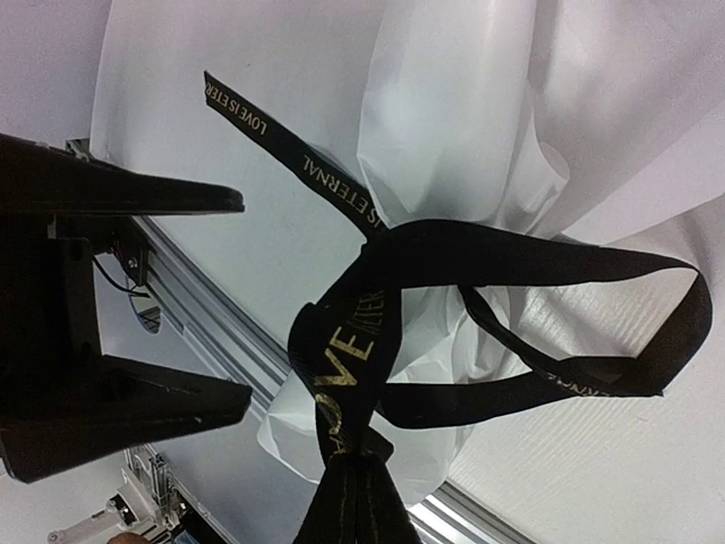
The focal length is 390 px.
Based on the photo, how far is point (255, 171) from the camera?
0.306 metres

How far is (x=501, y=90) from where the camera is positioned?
0.346 feet

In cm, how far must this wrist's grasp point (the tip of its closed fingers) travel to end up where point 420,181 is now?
10.3

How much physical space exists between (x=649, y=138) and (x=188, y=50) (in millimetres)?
381

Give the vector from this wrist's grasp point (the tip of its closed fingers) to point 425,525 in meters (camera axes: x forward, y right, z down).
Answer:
(-0.033, 0.011, -0.005)

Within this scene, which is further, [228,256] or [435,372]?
[228,256]

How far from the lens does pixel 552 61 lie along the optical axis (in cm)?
13.0

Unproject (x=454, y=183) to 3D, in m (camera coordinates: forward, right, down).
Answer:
(0.138, 0.037, -0.033)

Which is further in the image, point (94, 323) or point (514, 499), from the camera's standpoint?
point (514, 499)

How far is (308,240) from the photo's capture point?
11.51 inches

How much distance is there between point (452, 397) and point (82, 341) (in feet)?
0.579

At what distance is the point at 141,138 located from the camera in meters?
0.403

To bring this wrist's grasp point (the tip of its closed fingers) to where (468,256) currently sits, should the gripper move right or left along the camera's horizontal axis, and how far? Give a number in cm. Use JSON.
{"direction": "right", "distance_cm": 4.1}

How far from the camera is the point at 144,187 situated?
8.4 cm

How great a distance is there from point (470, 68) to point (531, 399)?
0.591 feet

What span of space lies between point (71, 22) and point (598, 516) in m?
0.802

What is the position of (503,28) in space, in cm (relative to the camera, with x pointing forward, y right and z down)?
(9.0, 4.2, -6.9)

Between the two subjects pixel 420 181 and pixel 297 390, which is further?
pixel 297 390

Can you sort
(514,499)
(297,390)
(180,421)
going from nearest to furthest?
(180,421), (297,390), (514,499)

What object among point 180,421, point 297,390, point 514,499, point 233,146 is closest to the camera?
point 180,421

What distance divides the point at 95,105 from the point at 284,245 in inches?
17.32

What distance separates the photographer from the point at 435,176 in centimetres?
14.0

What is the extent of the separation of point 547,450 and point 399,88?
23.9 centimetres

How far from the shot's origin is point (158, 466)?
25.84 inches

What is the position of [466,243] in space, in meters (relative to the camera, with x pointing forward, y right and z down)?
(0.141, 0.042, -0.011)

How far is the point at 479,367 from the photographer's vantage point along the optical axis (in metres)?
0.189

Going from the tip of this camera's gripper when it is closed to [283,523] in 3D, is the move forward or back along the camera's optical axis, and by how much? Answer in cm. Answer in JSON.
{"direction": "back", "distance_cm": 3.2}
